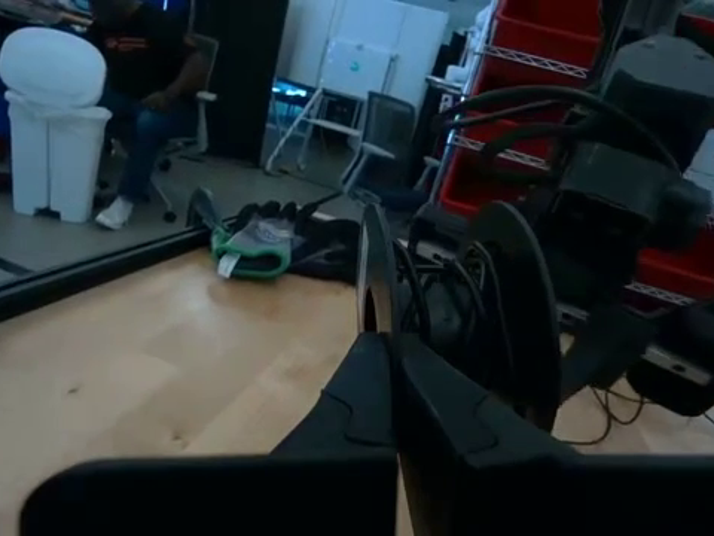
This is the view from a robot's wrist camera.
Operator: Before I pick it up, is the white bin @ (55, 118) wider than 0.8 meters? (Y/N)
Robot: N
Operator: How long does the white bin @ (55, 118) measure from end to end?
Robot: About 0.9 meters
